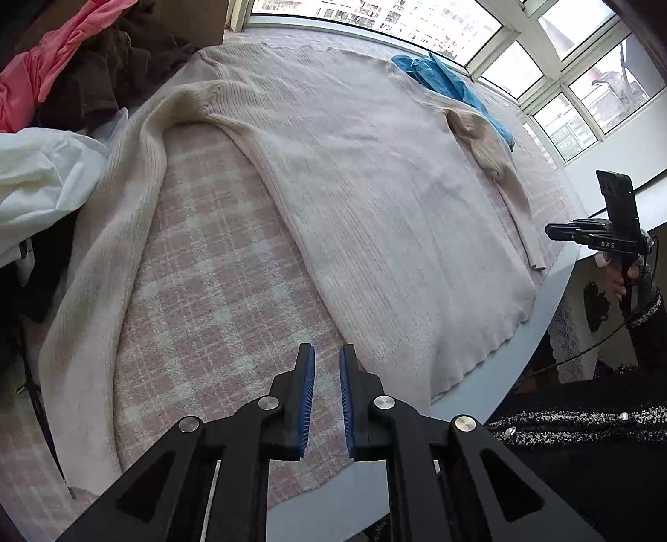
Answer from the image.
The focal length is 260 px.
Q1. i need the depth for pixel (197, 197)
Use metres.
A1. 0.182 m.

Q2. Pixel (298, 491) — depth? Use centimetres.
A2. Somewhere near 13.8 cm.

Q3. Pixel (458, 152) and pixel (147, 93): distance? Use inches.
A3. Roughly 17.1 in in a straight line.

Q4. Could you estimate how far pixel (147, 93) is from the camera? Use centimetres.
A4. Roughly 19.3 cm.

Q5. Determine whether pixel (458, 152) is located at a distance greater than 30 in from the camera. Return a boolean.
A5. false

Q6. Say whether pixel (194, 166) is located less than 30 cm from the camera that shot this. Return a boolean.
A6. true

